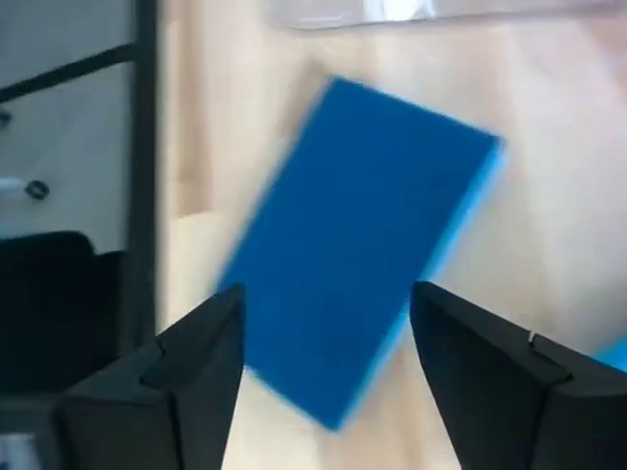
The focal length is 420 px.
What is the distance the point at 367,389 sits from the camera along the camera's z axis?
145 millimetres

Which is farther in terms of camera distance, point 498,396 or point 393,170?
point 393,170

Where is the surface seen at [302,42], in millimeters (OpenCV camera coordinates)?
(-5, -83, 182)

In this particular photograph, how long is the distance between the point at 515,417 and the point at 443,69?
0.428 feet

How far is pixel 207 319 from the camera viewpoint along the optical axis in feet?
0.268

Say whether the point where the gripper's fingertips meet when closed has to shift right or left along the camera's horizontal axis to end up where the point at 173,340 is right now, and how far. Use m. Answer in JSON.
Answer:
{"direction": "left", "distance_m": 0.031}

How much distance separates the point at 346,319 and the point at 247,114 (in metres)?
0.099

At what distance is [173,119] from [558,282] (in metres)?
0.170

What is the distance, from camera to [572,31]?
0.147 meters

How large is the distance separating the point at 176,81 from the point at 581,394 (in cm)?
19.9

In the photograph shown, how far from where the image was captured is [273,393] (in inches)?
6.10

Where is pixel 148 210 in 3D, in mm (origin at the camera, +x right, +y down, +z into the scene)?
(-75, -11, 191)

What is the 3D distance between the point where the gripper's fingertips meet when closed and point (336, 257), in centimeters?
3.9

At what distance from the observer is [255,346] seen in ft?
0.493

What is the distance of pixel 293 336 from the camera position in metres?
0.146

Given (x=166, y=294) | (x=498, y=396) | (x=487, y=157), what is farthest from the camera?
(x=166, y=294)

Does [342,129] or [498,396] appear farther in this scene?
[342,129]

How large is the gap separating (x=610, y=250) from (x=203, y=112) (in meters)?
0.164

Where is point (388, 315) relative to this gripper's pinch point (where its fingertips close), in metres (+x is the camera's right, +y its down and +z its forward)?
(0.017, 0.007, 0.028)

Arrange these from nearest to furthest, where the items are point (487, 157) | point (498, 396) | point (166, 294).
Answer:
point (498, 396) → point (487, 157) → point (166, 294)

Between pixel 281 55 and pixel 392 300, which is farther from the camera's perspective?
pixel 281 55

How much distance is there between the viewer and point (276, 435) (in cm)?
15.2

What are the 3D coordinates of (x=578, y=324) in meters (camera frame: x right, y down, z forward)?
(0.080, 0.027, 0.130)

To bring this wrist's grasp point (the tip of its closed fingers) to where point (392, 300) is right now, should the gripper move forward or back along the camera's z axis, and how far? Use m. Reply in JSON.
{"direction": "forward", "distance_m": 0.028}

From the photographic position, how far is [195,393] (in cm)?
6.6

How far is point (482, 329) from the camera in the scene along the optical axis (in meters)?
0.078

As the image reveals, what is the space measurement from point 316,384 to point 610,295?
9.4cm
